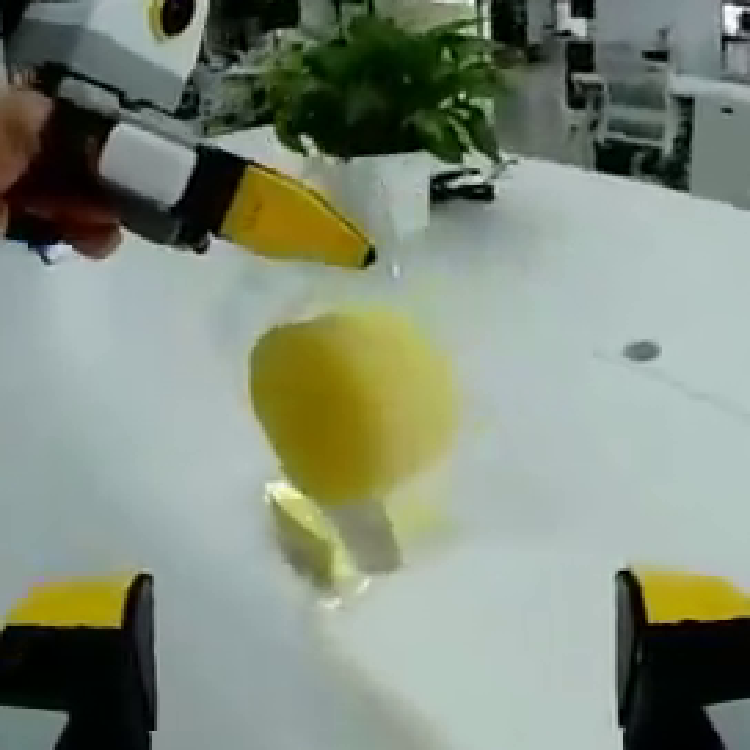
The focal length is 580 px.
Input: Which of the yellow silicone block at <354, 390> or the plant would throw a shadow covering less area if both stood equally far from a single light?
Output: the yellow silicone block
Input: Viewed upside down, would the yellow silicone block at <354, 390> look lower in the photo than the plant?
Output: no
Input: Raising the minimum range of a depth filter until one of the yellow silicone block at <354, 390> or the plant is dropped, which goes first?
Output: the yellow silicone block
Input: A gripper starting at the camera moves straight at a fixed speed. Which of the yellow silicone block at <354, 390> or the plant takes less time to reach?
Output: the yellow silicone block
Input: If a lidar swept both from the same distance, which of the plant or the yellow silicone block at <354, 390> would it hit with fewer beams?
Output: the yellow silicone block
